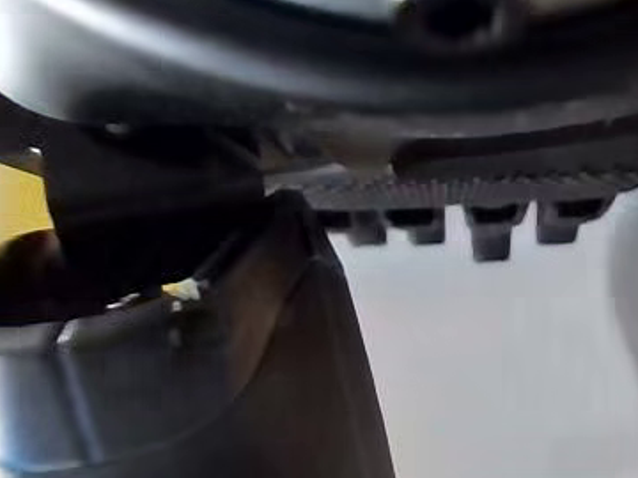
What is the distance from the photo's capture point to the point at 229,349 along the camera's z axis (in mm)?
63

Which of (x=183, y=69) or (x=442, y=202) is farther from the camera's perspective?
(x=442, y=202)

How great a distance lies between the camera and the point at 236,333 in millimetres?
65

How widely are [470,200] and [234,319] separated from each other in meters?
0.05

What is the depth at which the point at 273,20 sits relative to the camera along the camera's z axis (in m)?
0.06

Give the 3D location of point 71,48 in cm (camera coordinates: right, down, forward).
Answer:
(-2.7, -2.1, 6.6)

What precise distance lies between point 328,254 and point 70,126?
3.8 cm

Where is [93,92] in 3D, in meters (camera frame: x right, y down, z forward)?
(-0.027, -0.017, 0.070)

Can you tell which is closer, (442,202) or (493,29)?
(493,29)

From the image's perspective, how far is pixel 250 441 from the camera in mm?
66

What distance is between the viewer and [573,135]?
70 mm

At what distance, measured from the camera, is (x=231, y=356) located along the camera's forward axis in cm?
6.3

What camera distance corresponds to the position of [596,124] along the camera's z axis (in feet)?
0.22

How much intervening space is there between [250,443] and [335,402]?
0.051 feet

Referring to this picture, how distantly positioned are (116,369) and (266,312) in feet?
0.06

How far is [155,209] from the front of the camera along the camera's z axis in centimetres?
7.5

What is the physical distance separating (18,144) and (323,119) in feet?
0.14

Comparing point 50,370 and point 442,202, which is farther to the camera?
point 442,202

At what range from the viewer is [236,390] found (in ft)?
0.21

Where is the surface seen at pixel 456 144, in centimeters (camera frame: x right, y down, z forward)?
(2.1, -1.4, 7.9)

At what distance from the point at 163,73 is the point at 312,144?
19mm
